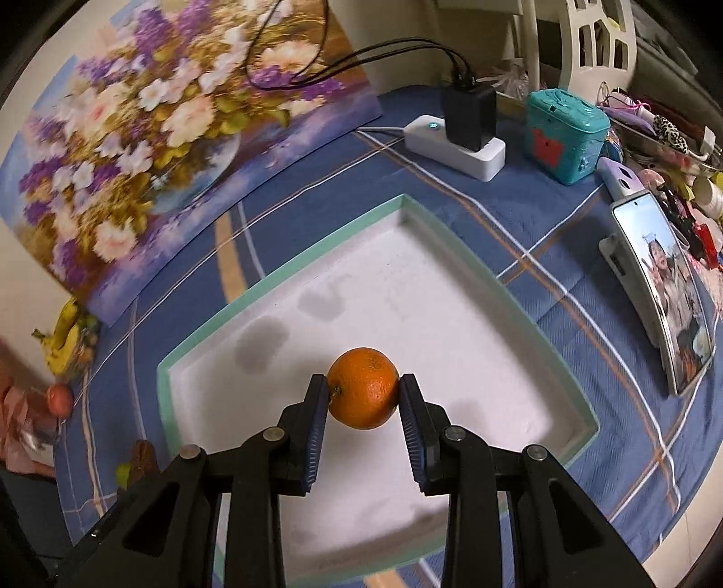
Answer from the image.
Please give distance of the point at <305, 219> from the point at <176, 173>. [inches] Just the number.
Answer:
8.1
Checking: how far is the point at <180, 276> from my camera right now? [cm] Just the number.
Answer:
31.5
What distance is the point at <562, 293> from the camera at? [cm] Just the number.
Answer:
17.4
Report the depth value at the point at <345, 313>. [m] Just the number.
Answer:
0.219
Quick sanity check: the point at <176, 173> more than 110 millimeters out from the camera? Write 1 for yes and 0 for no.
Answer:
1
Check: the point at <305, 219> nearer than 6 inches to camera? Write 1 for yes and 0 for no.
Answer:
0
